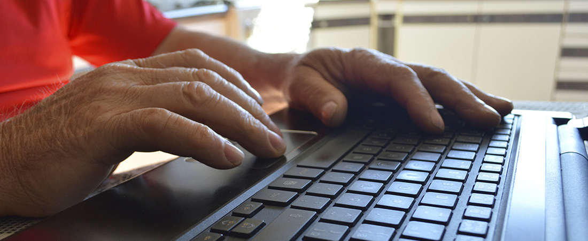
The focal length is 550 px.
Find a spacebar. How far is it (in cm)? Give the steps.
Pixel: (334, 149)
Edges: (300, 166), (365, 129)
Apparent span = √((365 - 300)² + (166 - 129)²) = 75 px
Real span ≈ 4.3 cm
Distance = focal length · real span / apparent span = 550 · 4.3 / 75 = 31.5 cm
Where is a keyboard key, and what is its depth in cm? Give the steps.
Pixel: (275, 197)
Edges: (252, 197), (295, 197)
Apparent span = 295 - 252 = 43 px
Real span ≈ 2.0 cm
Distance = focal length · real span / apparent span = 550 · 2.0 / 43 = 25.6 cm
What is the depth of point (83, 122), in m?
0.287
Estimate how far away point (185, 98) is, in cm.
30.2
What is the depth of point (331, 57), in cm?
44.7
